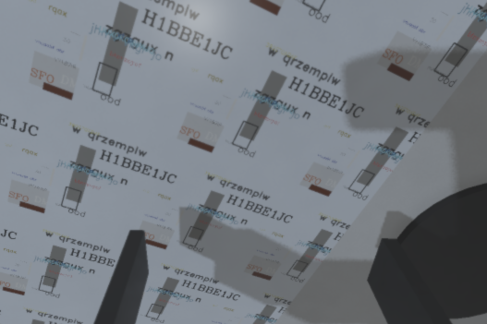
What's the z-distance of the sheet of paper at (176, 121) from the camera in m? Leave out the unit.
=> 0.128
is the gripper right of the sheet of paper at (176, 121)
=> Yes.
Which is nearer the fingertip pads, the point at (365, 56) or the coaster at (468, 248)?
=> point at (365, 56)
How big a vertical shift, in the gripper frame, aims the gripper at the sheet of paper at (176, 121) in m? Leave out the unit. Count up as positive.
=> +0.045
